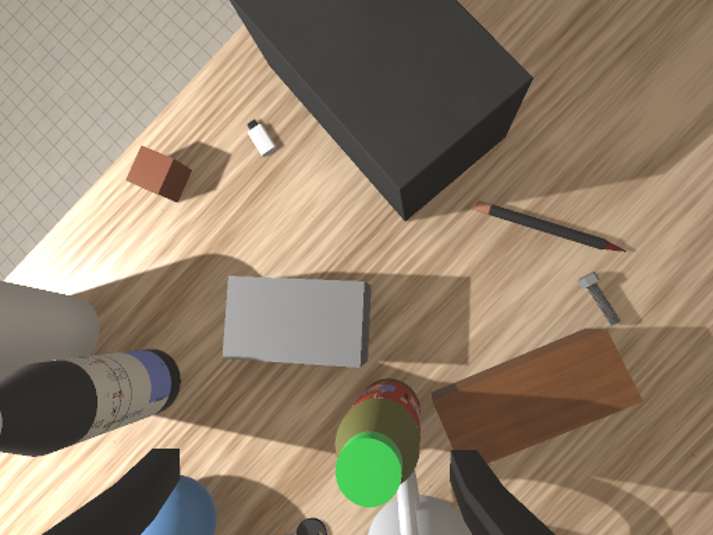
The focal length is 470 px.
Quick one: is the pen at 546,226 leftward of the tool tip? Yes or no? No.
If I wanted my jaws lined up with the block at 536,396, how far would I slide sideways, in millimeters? right: 129
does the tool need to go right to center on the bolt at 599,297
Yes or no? Yes.
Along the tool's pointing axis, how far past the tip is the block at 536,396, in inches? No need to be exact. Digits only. 7
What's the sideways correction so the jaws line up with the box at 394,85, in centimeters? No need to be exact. right: 4
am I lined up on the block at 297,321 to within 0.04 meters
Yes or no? Yes.
